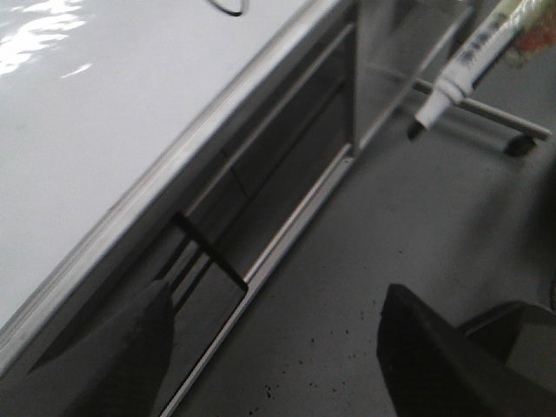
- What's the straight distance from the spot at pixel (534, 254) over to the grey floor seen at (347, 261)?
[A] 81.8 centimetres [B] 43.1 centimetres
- [B] 43.1 centimetres
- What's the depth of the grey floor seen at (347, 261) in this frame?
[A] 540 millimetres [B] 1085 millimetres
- [B] 1085 millimetres
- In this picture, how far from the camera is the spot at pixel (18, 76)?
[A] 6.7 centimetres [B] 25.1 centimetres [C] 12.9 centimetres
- [B] 25.1 centimetres
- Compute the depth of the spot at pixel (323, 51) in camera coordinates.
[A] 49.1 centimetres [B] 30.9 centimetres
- [A] 49.1 centimetres
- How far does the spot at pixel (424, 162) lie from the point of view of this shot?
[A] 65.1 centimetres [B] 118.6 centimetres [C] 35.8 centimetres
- [B] 118.6 centimetres
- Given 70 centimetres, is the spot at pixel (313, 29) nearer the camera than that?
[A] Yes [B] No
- [A] Yes
